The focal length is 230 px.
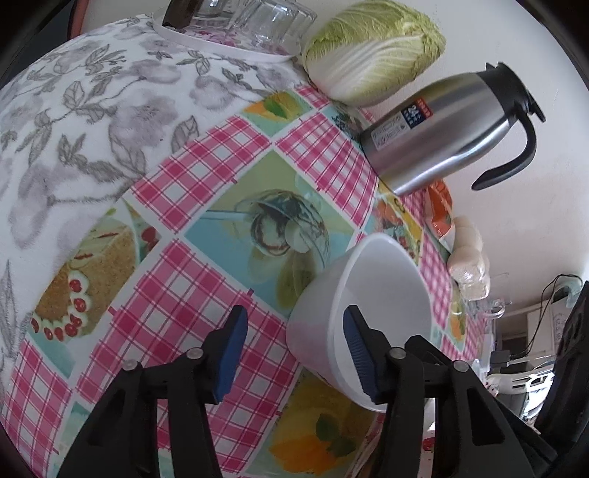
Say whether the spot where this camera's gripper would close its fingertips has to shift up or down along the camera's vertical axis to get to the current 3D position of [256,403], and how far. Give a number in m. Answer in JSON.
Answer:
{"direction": "down", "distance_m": 0.066}

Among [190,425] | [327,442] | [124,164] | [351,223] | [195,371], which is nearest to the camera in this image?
[190,425]

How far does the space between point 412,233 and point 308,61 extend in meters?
0.297

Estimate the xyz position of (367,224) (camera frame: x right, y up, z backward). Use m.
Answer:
(0.081, 0.031, -0.237)

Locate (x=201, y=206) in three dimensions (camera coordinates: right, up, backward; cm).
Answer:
(-6.3, 3.2, -14.3)

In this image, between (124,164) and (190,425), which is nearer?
(190,425)

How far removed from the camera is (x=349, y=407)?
0.537 feet

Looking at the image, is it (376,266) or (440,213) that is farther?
(440,213)

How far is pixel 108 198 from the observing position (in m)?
0.107

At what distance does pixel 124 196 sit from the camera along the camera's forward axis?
114 mm

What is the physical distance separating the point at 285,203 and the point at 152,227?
10.5cm

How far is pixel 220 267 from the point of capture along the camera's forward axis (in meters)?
0.140

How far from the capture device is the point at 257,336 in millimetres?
141

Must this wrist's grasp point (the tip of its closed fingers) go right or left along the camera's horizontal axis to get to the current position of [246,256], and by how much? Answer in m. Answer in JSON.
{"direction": "left", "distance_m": 0.032}

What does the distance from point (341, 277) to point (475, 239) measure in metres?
0.394

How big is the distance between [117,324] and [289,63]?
400mm

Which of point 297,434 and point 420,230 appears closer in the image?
point 297,434

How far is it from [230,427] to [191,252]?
119 millimetres

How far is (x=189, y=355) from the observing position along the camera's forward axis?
2.65 inches

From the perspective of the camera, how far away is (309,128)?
0.231m

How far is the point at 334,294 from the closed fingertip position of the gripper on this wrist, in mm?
37

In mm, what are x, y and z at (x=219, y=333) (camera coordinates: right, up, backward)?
(-30, -32, -83)

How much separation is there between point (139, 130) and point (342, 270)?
7.04 inches

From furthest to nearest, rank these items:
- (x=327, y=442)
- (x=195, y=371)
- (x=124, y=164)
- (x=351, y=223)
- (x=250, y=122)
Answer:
(x=351, y=223) → (x=250, y=122) → (x=327, y=442) → (x=124, y=164) → (x=195, y=371)

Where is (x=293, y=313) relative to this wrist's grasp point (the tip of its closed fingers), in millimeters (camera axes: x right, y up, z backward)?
(0, -6, -18)

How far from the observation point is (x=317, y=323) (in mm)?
107

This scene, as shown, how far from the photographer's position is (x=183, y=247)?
5.12 inches
